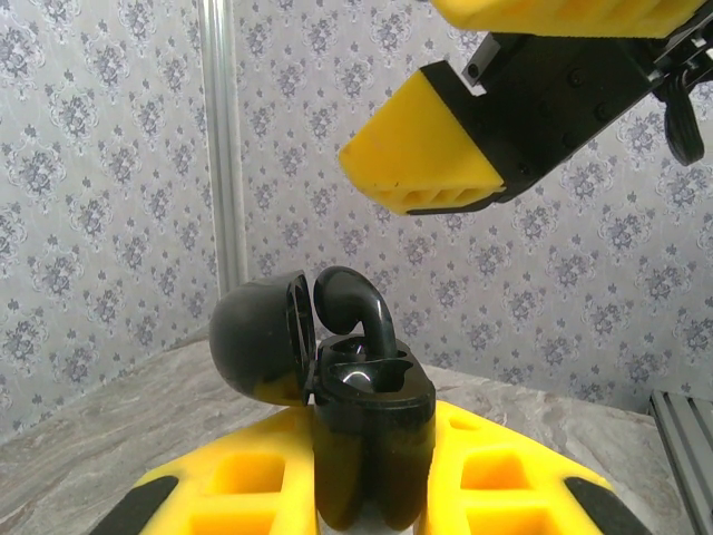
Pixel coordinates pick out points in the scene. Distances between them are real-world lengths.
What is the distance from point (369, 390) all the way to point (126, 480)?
0.488 meters

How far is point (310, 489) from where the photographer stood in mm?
59

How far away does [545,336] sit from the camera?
2.198 feet

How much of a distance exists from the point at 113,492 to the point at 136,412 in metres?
0.132

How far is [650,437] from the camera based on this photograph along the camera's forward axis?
0.532 metres

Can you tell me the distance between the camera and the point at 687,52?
145 mm

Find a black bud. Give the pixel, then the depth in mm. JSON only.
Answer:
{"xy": [359, 313], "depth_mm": 91}

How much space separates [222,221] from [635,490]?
73.0 cm

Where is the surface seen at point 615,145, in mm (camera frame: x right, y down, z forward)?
(333, -161, 568)

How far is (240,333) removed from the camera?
0.068m

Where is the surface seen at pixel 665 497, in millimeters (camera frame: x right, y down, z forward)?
(312, 236, 444)

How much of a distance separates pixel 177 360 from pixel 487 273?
0.501m

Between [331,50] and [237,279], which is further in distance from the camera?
[237,279]

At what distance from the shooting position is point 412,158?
0.157 metres

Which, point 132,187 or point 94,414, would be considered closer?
point 94,414

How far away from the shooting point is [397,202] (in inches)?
6.31

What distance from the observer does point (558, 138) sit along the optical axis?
0.539 feet

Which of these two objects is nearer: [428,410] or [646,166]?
[428,410]
